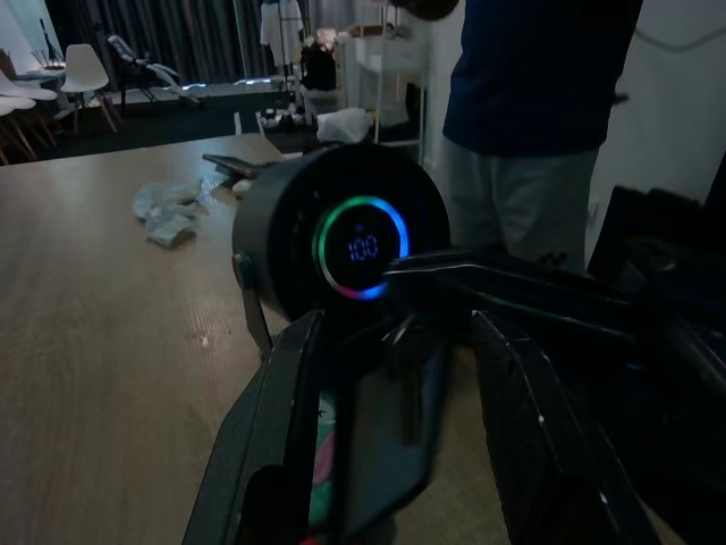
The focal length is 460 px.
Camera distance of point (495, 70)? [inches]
The depth is 34.1 inches.

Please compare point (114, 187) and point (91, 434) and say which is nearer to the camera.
The closer one is point (91, 434).

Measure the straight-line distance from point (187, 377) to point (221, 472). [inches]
roughly 13.9 inches

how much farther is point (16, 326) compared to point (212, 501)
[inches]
Estimated 15.8 inches.

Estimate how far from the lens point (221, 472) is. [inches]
Approximately 2.7 inches.

